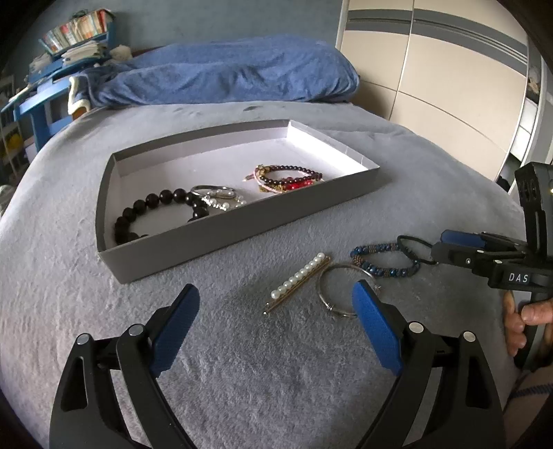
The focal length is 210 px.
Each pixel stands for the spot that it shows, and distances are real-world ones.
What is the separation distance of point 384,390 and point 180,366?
120 mm

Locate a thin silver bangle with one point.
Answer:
[337, 294]

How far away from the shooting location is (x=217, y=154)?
0.283 m

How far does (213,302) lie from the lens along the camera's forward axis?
0.417 ft

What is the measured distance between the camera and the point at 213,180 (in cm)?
23.2

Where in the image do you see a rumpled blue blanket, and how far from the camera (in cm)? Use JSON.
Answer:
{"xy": [225, 73], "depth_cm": 71.1}

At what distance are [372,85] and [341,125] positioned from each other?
127.7 cm

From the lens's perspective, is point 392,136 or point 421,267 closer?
point 421,267

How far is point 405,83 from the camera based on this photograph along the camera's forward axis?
3.334 ft

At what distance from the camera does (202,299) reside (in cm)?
12.7

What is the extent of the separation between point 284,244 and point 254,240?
0.025m

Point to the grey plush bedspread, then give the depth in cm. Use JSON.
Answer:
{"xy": [242, 380], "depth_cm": 9.2}

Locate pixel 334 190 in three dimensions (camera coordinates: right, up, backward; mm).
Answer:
(56, 36, -199)

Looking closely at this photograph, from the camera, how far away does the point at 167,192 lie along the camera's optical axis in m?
0.189

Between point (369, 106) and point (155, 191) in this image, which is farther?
point (369, 106)

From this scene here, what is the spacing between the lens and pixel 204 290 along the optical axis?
0.132 metres

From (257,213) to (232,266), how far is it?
43 mm

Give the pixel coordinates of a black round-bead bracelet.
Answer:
(153, 203)

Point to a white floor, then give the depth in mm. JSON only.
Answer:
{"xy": [242, 266], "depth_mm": 151}

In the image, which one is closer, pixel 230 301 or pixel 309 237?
pixel 230 301

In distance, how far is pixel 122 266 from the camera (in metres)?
0.112

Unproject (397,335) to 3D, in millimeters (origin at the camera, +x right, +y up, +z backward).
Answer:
(45, -40, -63)
